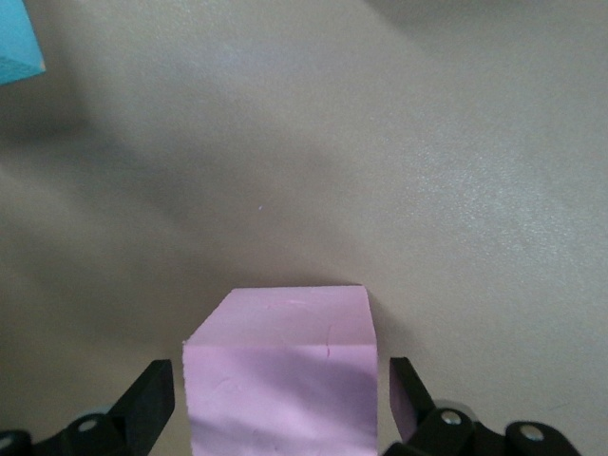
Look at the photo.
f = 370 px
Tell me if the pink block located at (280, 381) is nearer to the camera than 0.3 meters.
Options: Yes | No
Yes
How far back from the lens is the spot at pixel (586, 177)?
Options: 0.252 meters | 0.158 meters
0.158 meters
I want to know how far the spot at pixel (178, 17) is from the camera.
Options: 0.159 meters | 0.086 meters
0.159 meters
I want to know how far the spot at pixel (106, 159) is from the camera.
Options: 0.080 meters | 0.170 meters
0.170 meters
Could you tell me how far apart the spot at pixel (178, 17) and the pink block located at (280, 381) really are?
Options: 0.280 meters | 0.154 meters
0.154 meters
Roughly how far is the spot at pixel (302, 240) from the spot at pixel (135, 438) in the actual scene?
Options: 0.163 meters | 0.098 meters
0.098 meters
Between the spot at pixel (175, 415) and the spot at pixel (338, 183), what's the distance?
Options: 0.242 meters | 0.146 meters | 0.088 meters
0.146 meters
